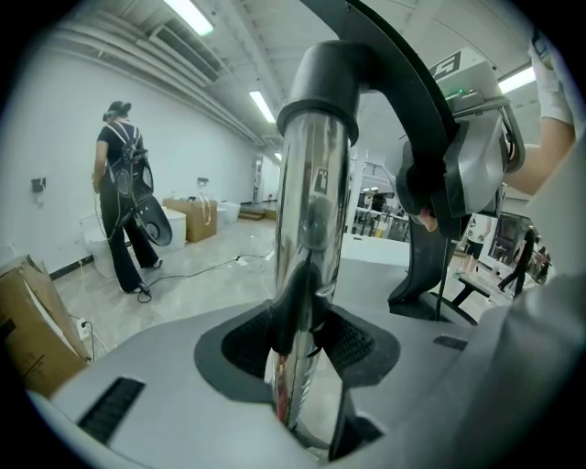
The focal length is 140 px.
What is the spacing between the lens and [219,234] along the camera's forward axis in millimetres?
2384

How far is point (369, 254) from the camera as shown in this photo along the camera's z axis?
3.173ft

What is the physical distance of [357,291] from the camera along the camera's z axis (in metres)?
0.887

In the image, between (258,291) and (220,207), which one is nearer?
(258,291)

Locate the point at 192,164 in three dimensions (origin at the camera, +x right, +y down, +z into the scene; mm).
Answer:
(-2036, -1368, 2231)

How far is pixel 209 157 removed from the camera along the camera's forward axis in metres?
2.600

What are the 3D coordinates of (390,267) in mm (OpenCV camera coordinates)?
(660, 236, 830)

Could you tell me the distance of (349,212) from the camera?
3883mm

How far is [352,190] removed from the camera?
12.248ft

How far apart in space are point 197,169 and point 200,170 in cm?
10.8

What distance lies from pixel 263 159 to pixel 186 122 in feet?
9.450

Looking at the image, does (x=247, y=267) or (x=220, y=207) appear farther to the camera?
(x=220, y=207)

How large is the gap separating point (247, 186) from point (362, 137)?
3914mm

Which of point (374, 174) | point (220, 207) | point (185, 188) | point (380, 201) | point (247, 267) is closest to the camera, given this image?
point (247, 267)

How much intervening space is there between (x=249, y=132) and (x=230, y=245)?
318.7 cm

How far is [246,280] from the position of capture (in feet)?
4.338

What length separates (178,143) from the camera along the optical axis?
1.752 meters
